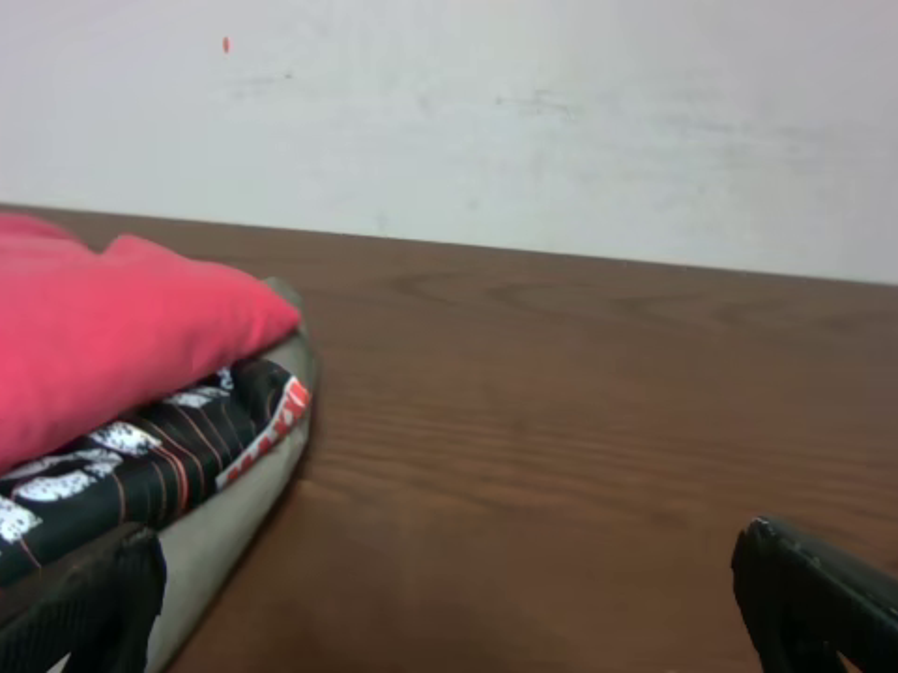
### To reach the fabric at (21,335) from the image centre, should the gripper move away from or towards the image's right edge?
away from

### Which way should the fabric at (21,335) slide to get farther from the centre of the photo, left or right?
left

